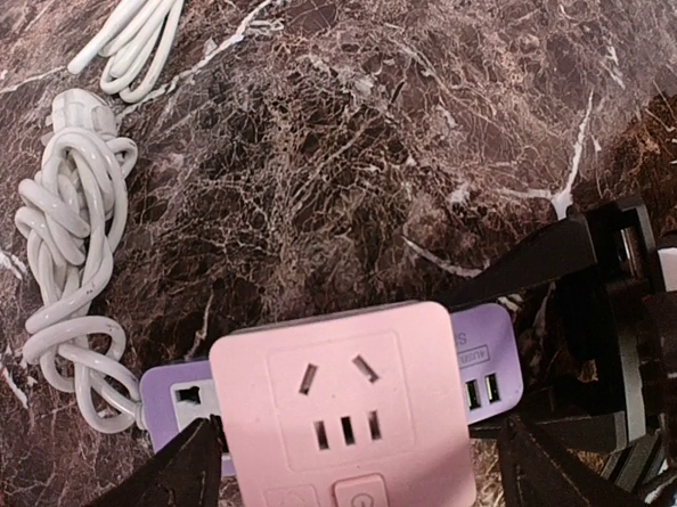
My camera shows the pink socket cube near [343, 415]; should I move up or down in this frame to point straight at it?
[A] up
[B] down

[A] up

